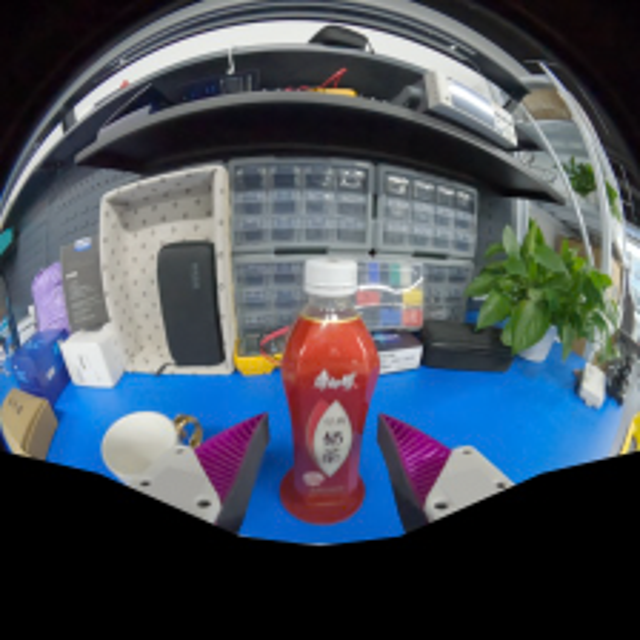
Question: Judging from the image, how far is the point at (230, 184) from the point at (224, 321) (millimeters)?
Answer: Estimated: 251 mm.

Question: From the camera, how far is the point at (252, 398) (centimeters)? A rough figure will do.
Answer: Maybe 36 cm.

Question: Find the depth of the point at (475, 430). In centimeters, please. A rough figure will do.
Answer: It's roughly 28 cm from the lens.

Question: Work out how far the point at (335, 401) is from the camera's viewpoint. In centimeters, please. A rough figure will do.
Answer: Somewhere near 14 cm.

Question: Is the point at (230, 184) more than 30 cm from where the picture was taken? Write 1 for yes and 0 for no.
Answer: 1

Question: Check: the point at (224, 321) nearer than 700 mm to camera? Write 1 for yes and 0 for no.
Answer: 1

